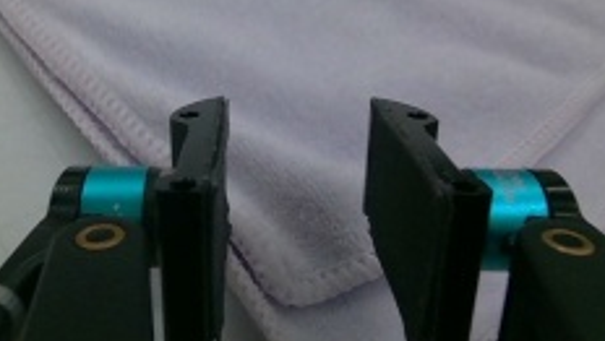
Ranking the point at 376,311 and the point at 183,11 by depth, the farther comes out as the point at 183,11.
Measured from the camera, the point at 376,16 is 179 mm away.
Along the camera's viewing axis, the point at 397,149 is 90 mm out.
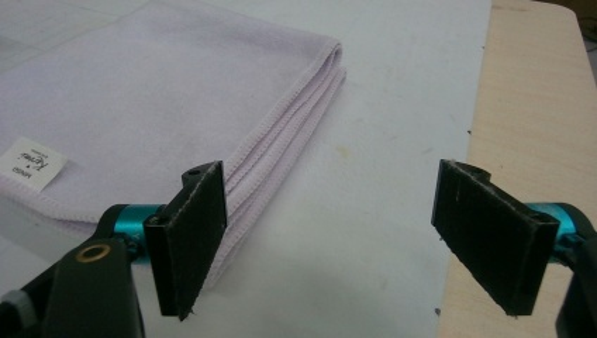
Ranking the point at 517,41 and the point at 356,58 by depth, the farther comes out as the point at 517,41.
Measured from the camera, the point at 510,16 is 369 mm away.
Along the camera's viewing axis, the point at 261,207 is 167 mm out.
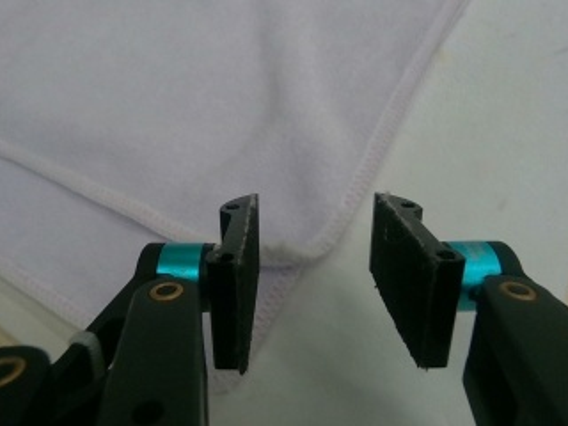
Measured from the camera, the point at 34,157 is 169 mm away.
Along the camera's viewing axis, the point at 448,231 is 134 mm out.
